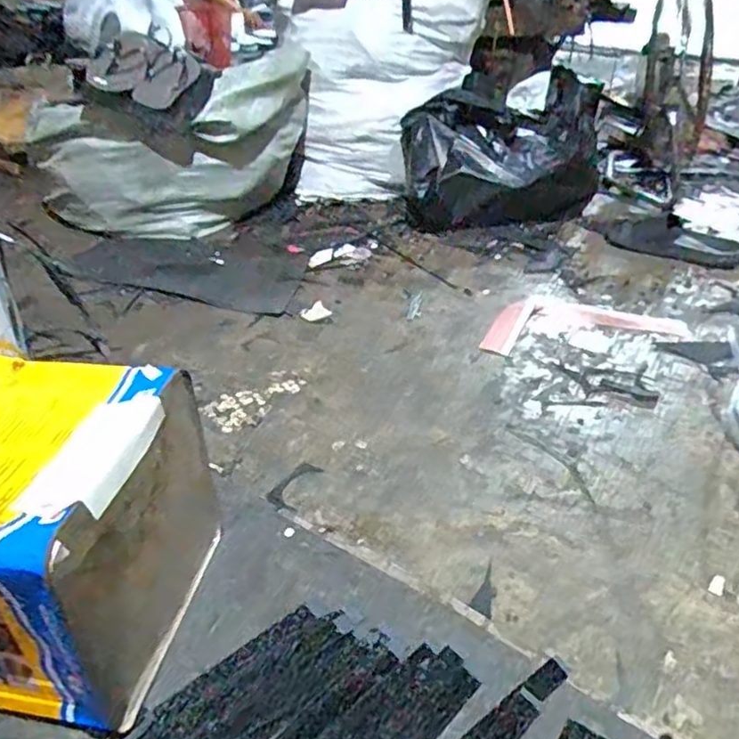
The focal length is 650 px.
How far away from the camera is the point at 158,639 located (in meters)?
0.603

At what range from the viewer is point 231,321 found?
1144mm

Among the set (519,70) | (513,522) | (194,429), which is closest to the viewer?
(194,429)

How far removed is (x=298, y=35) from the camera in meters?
1.508

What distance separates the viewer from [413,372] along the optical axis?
1.009 metres

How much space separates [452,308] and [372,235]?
1.138 feet

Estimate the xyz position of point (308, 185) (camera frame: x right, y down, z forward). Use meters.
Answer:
(-0.149, -0.450, 1.606)

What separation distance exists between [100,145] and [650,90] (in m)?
1.272

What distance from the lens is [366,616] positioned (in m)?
0.635

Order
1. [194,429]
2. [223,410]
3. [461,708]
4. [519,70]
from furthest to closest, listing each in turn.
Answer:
[519,70], [223,410], [194,429], [461,708]

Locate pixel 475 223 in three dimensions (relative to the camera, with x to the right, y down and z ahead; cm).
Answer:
(23.5, -32.4, 145.6)

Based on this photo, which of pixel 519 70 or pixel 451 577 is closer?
pixel 451 577

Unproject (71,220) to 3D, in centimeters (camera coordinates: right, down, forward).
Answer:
(-63.6, -31.8, 140.0)

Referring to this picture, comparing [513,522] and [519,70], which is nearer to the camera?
[513,522]

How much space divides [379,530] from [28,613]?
15.42 inches

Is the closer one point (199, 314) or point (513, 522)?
point (513, 522)

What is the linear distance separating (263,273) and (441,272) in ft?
1.179

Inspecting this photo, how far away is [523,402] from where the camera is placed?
95.7 centimetres

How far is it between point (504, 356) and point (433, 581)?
46.3 cm

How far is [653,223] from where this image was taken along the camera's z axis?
1.452 m

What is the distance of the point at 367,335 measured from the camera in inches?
42.94

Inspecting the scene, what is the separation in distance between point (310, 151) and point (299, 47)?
22.4 cm

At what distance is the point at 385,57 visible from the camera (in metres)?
1.477
